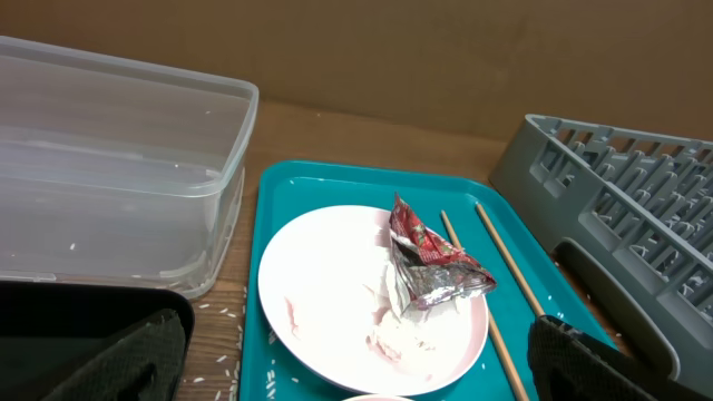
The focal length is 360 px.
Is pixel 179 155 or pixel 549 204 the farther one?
pixel 549 204

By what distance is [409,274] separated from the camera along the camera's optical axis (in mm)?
265

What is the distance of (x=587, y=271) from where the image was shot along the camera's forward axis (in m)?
0.375

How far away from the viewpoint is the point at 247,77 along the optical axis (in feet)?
1.853

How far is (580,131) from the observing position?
521 millimetres

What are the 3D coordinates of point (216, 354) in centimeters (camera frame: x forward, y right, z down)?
(24.1, -9.5, 10.3)

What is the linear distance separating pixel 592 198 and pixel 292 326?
328 millimetres

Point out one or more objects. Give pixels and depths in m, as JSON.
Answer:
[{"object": "crumpled white napkin", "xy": [393, 303], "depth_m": 0.263}, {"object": "wrapper", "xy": [429, 261], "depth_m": 0.262}]

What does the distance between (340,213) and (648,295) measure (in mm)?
288

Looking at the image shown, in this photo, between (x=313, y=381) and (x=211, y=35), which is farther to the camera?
(x=211, y=35)

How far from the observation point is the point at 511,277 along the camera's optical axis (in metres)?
0.364

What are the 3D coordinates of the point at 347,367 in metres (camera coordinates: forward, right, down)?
(0.248, -0.008, 0.114)

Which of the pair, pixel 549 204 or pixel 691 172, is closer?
pixel 549 204

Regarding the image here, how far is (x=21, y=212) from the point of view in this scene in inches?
8.77

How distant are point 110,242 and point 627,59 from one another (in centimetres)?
76.6

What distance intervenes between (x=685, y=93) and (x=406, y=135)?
1.728ft

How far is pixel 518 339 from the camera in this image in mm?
304

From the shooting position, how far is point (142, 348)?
0.253 ft
